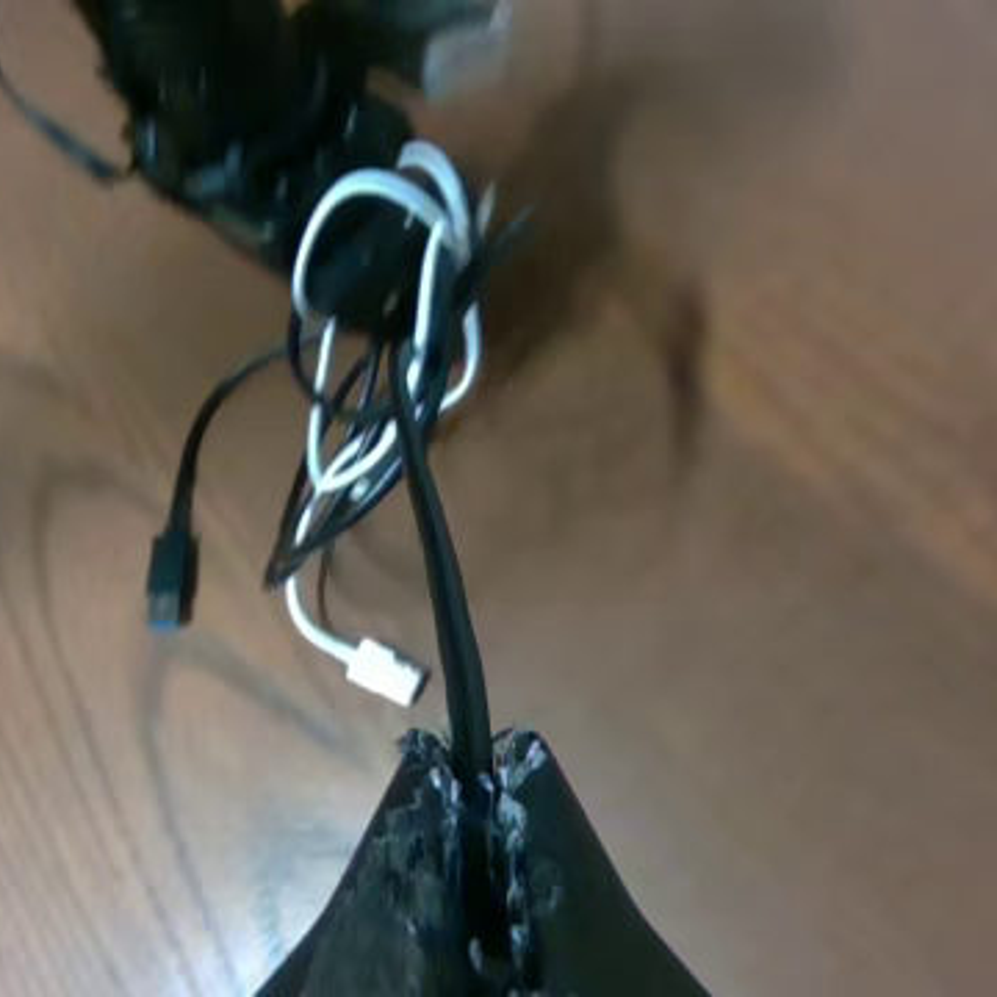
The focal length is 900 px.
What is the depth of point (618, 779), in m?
0.291
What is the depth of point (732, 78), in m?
0.402
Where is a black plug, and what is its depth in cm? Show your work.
Location: (175, 544)
Edges: (171, 530), (171, 630)
Size in pixels = 630 − 530 = 100 px
Physical size ≈ 4.2 cm
Distance from the camera = focal length × physical size / size in pixels = 900 × 4.2 / 100 = 37.8 cm
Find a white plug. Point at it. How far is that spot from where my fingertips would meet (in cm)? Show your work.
Where the fingertips would meet: at (457, 823), depth ≈ 9.5 cm
White plug: at (378, 668), depth ≈ 33.0 cm
Ahead = object depth − fingertip depth = 33.0 − 9.5 = 23.5 cm
Right of the fingertips ≈ -3.0 cm
Down from the fingertips ≈ 2.9 cm
Distance = √(ahead² + right² + down²) = √(23.5² + (-3.0)² + 2.9²) = 23.9 cm
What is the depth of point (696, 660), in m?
0.300
